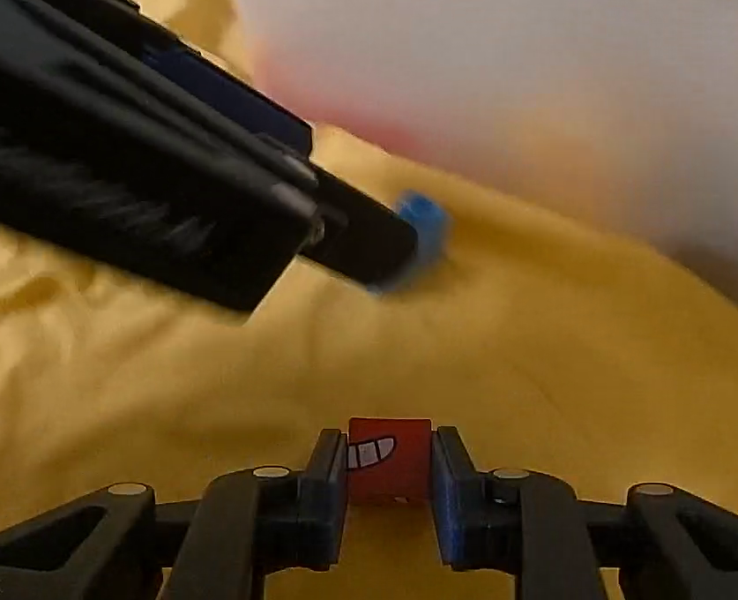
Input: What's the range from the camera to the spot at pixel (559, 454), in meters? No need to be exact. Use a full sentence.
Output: From where the picture was taken, the spot at pixel (559, 454) is about 0.17 m away.
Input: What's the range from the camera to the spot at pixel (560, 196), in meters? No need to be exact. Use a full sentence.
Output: From where the picture was taken, the spot at pixel (560, 196) is about 0.22 m away.
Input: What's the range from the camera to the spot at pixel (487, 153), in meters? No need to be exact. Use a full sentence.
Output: From where the picture was taken, the spot at pixel (487, 153) is about 0.22 m away.
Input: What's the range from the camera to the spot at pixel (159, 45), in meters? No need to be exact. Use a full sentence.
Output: From where the picture was taken, the spot at pixel (159, 45) is about 0.15 m away.
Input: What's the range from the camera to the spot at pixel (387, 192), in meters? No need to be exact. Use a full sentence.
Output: From where the picture was taken, the spot at pixel (387, 192) is about 0.24 m away.
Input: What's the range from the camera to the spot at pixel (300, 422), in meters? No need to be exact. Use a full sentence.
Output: From where the picture was taken, the spot at pixel (300, 422) is about 0.18 m away.
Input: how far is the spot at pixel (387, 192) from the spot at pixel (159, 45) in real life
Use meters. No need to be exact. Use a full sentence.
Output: The direct distance between the spot at pixel (159, 45) and the spot at pixel (387, 192) works out to 0.11 m.
